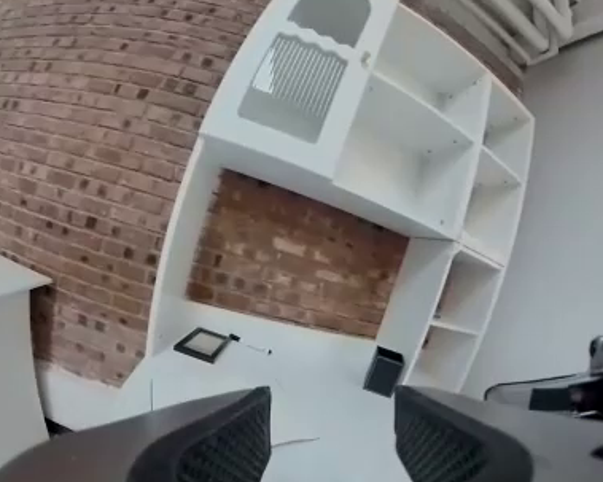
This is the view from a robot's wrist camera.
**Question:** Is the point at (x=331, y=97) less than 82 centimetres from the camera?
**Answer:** Yes

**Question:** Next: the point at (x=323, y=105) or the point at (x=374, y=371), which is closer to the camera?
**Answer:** The point at (x=323, y=105)

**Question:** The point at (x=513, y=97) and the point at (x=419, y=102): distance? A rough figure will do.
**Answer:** 50 centimetres

